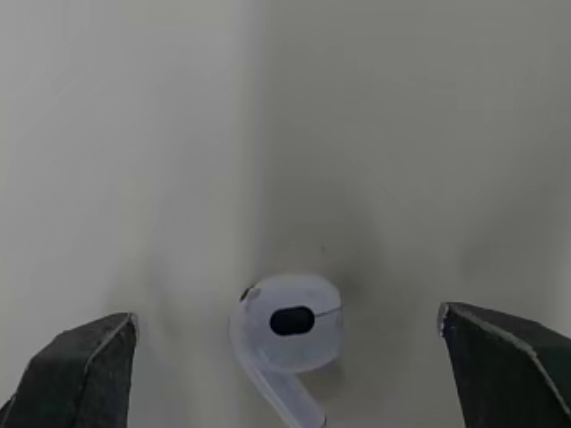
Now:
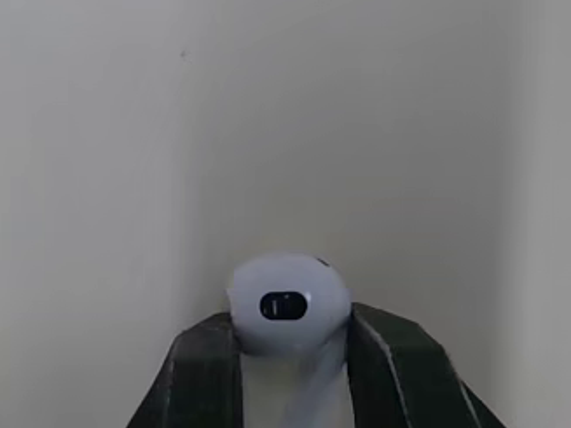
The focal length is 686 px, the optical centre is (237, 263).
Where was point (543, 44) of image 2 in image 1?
out of view
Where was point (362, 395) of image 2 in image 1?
on the gripper
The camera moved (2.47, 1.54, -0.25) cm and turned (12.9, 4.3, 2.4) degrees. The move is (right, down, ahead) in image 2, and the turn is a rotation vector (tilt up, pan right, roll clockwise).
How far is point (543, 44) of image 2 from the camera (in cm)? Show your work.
Same point in image 1: out of view, so can't triangulate
Estimated depth ≈ 9.8 cm
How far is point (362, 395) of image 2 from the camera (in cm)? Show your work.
Same point in image 1: it moves with the camera, so can't triangulate
Estimated depth ≈ 8.8 cm
